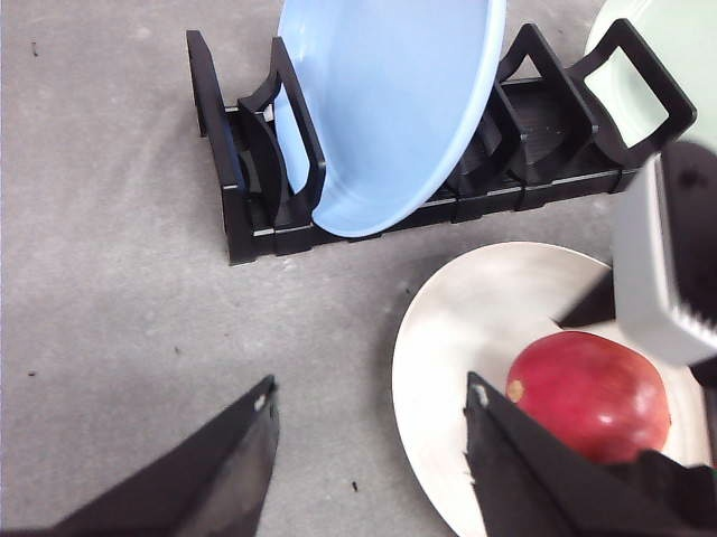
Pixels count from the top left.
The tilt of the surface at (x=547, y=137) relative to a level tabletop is 12°.
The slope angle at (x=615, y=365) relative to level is 30°.
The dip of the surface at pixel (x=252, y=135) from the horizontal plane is 58°.
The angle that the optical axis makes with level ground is 60°.
